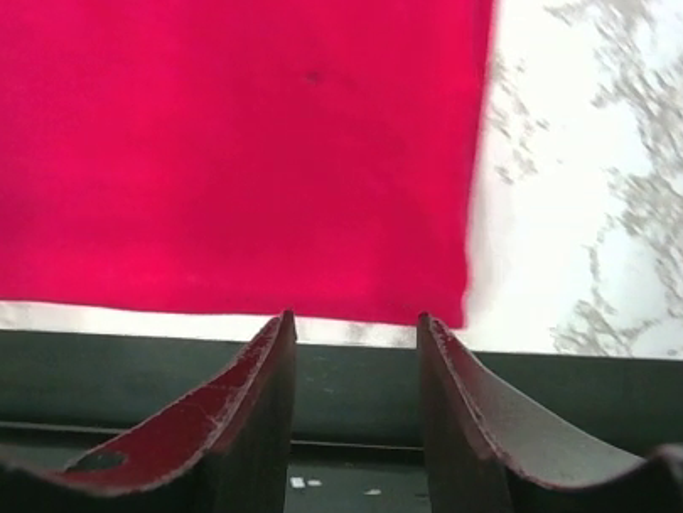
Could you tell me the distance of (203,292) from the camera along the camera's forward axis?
226 mm

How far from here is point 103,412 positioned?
24.0 centimetres

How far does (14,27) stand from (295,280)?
0.132 metres

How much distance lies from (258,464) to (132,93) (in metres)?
0.158

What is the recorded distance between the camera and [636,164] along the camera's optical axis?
0.208 metres

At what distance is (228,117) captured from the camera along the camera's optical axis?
8.70 inches

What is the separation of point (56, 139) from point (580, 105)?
0.176 metres

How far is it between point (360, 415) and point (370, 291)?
0.140 ft

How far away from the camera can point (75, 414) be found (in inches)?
9.48

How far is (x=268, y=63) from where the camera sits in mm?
219

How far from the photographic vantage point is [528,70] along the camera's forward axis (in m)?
0.212

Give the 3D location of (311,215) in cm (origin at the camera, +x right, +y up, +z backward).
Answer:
(-1.0, 1.4, -22.0)

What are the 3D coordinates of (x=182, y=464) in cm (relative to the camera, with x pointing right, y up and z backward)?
(-1.7, -2.3, -7.2)

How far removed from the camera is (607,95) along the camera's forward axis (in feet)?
0.684

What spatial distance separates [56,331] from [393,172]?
0.133m

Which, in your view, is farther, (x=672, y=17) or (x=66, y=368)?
(x=66, y=368)

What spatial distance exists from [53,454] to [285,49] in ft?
0.531

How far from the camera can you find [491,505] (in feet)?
0.239

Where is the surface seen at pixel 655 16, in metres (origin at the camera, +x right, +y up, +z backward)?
(0.101, 0.077, -0.206)

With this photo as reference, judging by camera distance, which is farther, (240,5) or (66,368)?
(66,368)
